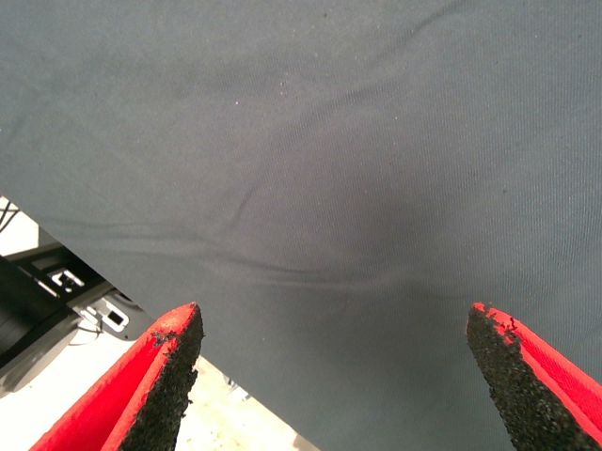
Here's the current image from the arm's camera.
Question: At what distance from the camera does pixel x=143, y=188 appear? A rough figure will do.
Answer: 19cm

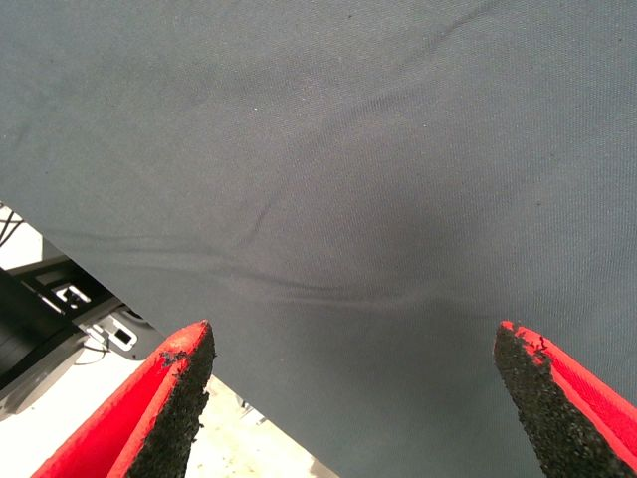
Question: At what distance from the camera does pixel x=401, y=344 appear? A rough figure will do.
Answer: 20cm

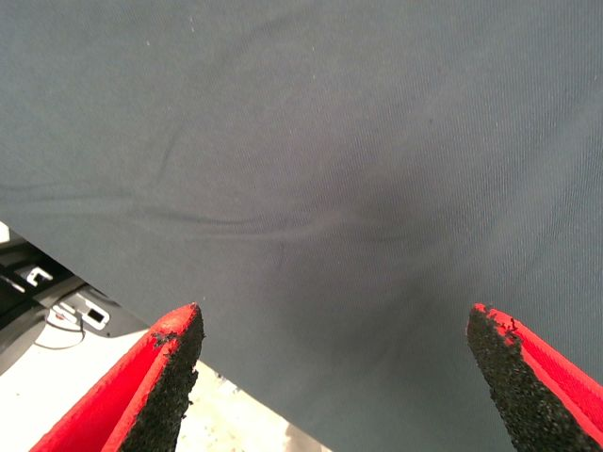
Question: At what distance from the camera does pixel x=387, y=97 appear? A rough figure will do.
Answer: 17cm

